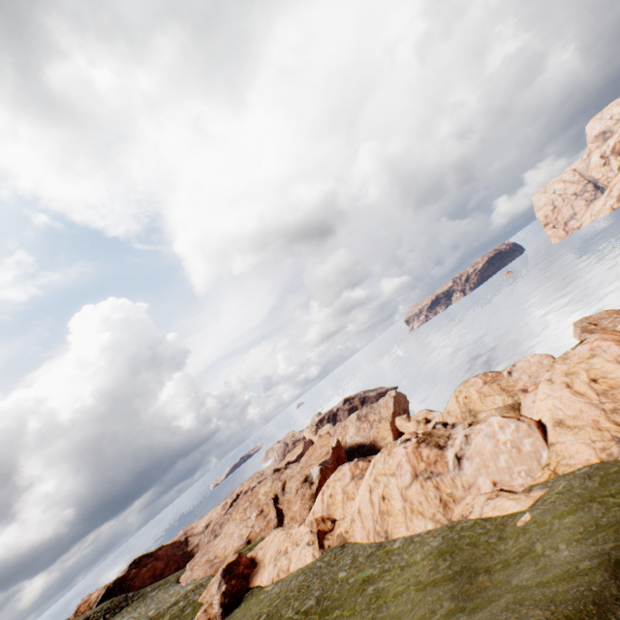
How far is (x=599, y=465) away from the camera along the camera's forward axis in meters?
18.0

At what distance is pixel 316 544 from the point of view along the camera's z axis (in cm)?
3109

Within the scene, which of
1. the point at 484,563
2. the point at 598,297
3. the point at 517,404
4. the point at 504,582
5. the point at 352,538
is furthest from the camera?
the point at 598,297

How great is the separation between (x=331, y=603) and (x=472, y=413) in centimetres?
3461

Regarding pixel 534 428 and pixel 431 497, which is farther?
pixel 431 497

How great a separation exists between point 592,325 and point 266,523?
69600 millimetres

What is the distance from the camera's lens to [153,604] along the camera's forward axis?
47.7 metres

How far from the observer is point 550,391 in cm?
2364

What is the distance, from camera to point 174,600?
4216 centimetres

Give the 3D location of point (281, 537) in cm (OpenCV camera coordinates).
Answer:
(-346, 2748, 3750)

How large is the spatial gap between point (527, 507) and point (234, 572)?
34194mm

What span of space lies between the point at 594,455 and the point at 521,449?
429 cm

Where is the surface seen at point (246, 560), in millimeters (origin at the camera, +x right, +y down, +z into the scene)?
(-8130, 32085, 39719)

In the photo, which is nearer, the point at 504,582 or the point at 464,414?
the point at 504,582

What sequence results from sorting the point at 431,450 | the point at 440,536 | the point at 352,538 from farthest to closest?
the point at 352,538, the point at 431,450, the point at 440,536

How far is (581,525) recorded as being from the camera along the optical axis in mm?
12969

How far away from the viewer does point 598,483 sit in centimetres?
1566

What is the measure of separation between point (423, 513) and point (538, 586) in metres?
15.7

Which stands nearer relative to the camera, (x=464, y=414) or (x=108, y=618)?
(x=464, y=414)

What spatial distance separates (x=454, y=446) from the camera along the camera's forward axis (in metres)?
25.6

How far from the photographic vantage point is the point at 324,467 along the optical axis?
183 feet

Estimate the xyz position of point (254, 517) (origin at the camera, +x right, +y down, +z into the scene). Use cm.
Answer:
(-1027, 3831, 5716)

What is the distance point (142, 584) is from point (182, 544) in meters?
15.9
